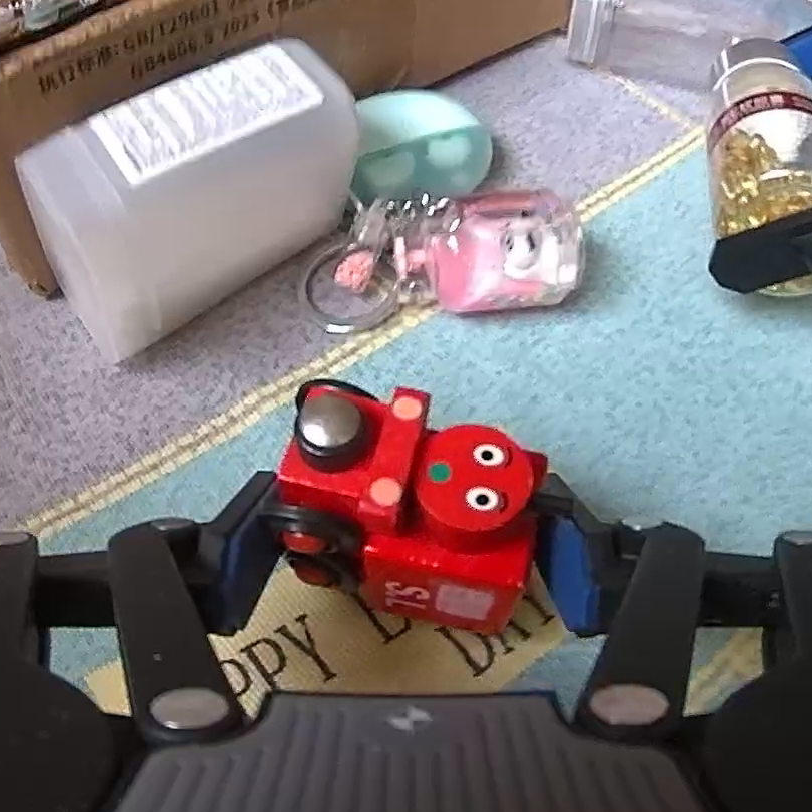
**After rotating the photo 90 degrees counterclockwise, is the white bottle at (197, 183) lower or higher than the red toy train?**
lower

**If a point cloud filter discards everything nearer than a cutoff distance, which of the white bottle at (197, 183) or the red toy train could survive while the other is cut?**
the white bottle

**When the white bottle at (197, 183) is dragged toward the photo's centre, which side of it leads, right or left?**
right

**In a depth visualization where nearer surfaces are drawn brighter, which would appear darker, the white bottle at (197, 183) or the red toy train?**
the white bottle

